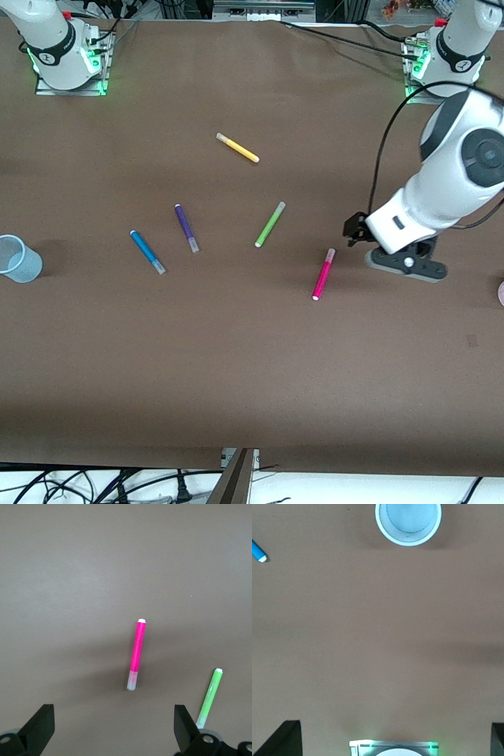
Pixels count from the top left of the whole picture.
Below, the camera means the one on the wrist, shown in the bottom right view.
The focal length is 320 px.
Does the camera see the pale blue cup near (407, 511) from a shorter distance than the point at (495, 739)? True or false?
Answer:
False.
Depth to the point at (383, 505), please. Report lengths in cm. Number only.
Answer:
47.3
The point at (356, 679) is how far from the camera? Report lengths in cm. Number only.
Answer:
66.7
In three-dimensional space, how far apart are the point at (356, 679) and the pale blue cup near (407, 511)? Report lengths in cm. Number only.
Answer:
34.3
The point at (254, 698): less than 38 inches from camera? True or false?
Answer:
True.
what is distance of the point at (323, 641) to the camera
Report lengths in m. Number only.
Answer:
0.640
